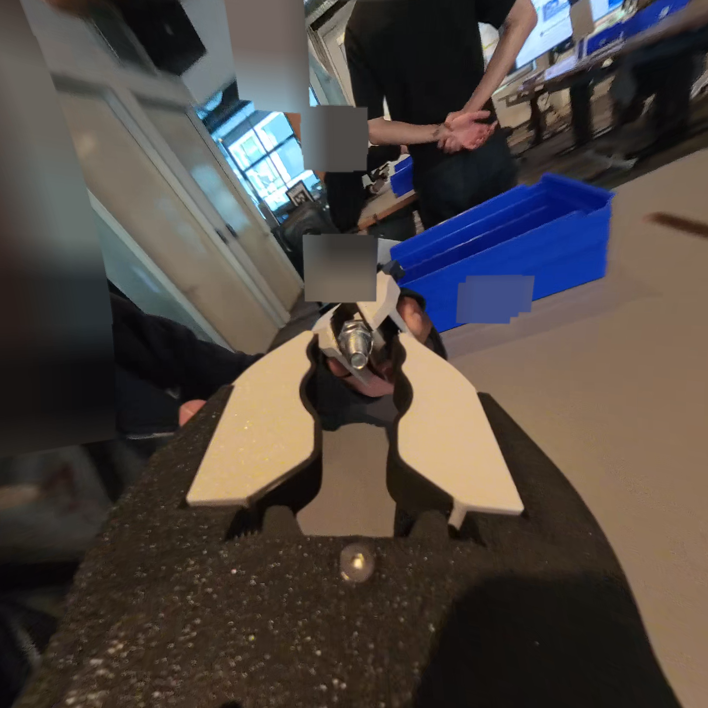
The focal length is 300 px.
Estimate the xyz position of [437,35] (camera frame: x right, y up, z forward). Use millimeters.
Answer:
(265, 1004, 938)

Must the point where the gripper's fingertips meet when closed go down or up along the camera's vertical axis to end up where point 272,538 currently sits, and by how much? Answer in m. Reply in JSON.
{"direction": "down", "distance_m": 0.041}

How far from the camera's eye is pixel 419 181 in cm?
121.0

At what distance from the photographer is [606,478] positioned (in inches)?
8.55

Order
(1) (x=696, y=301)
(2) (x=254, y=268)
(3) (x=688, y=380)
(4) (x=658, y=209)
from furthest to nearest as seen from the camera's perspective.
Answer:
(2) (x=254, y=268)
(4) (x=658, y=209)
(1) (x=696, y=301)
(3) (x=688, y=380)

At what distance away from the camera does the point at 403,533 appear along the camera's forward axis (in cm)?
25.9

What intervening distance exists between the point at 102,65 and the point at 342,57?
395.6cm

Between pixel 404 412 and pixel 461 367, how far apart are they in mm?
309

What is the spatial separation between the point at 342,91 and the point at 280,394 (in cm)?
653.5

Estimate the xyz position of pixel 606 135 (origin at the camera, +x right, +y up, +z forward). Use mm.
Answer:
(2521, 2183, 2963)

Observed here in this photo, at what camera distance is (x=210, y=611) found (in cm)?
4.4

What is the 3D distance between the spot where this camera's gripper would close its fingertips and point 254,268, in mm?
3448

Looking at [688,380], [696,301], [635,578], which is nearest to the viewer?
[635,578]

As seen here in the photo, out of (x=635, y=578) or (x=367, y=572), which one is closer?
(x=367, y=572)

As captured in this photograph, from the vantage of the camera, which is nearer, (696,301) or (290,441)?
(290,441)

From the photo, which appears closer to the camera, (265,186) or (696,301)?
(696,301)

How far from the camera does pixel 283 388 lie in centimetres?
9.3

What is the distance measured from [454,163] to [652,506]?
1.231m

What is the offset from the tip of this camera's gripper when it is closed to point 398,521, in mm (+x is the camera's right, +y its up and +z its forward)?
(39, -159, 124)

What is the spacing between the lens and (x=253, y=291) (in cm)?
317.0

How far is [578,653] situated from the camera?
41mm

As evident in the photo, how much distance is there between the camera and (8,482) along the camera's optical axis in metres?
0.213

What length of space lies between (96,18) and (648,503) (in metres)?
4.321

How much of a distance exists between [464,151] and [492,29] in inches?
202.70

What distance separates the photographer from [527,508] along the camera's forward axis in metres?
0.063

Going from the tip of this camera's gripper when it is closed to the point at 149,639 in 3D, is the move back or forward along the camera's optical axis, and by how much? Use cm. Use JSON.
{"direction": "back", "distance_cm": 10.3}

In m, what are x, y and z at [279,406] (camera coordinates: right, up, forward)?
(-0.021, -0.015, 0.086)
